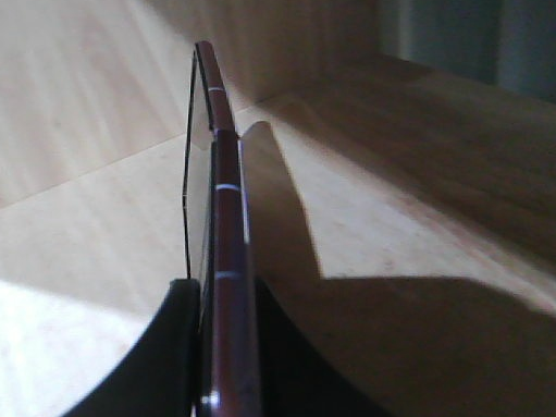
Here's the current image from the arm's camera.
(1) Work out whether, in its camera frame, the gripper shifts up or down to point straight at the phone located at (227, 268). Answer in JSON.
Solution: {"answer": "up"}
(2) How much lateral travel brings the tool tip in line with the phone located at (227, 268), in millimetres? No need to be exact. Answer in JSON. Positive means right.
Solution: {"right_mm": 1}
